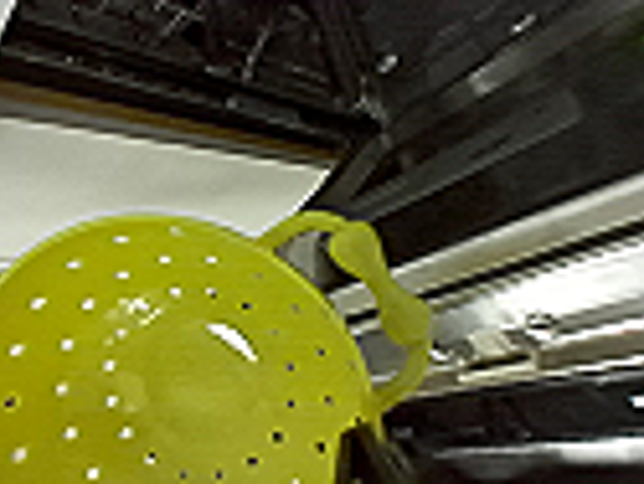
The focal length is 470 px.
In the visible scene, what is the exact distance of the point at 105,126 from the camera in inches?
17.08

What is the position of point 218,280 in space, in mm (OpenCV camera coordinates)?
(-37, 14, 164)

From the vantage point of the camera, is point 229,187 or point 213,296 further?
point 229,187

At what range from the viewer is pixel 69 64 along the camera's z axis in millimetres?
391

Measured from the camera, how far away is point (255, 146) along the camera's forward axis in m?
0.550

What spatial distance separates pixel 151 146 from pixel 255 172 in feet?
0.492

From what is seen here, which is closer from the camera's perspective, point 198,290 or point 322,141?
point 198,290

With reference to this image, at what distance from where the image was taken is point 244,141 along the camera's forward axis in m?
0.543

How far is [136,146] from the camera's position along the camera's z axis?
0.455m

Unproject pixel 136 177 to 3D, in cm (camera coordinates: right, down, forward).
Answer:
(-20.7, -7.2, 51.1)

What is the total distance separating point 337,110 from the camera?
26.59 inches

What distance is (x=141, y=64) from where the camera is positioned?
443mm

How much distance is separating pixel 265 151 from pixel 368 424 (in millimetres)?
473

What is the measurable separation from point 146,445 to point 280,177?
479 millimetres

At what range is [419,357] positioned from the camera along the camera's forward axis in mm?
160

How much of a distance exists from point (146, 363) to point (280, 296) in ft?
0.186

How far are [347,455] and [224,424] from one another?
69 mm

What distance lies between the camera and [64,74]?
1.277ft

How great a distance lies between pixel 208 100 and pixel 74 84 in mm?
150

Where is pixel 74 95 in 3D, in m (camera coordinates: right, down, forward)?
(-0.222, -0.132, 0.409)
